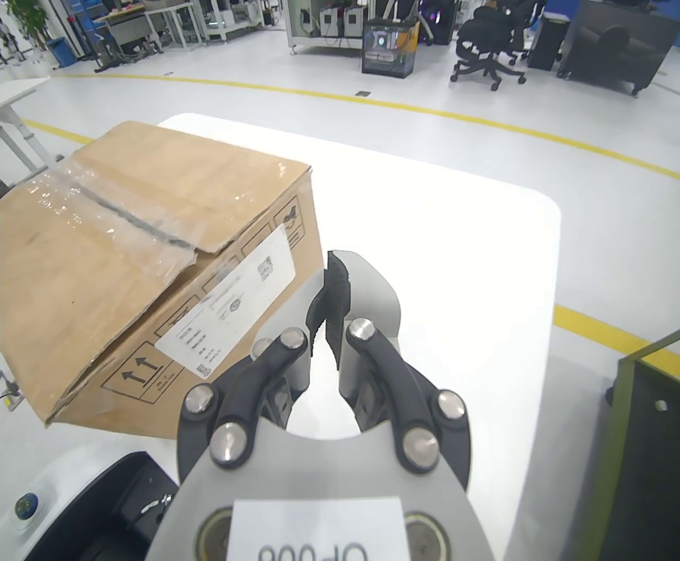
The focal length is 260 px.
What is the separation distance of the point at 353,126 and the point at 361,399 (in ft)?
6.974

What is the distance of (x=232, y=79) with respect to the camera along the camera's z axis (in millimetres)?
2716

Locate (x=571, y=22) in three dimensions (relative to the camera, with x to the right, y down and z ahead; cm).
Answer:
(238.0, -245.2, 211.5)

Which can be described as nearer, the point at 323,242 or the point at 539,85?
the point at 323,242

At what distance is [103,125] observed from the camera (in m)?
2.284

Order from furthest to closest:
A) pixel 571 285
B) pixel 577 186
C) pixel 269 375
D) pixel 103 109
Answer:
1. pixel 103 109
2. pixel 577 186
3. pixel 571 285
4. pixel 269 375

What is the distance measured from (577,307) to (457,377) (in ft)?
3.467

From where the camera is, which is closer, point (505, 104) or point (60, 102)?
point (505, 104)

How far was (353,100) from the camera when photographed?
7.090 ft

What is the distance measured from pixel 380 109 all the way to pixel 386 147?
607mm

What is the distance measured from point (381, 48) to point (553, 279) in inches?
115.45

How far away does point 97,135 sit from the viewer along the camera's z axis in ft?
7.076

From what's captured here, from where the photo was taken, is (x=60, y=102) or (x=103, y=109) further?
(x=60, y=102)

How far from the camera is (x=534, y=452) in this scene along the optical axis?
672mm

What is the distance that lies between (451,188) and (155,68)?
473.6 cm

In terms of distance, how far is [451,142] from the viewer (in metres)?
1.680

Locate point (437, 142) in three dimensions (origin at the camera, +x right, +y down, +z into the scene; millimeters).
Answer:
(721, -875, 1693)

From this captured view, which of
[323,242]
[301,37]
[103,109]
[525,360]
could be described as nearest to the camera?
[525,360]

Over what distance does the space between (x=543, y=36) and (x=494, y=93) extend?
113.3 cm

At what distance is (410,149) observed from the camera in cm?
166.4

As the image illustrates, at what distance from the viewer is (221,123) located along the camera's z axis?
680mm

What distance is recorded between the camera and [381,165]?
1.625 ft

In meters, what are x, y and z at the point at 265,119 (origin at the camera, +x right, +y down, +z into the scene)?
(-0.541, -1.236, 2.057)
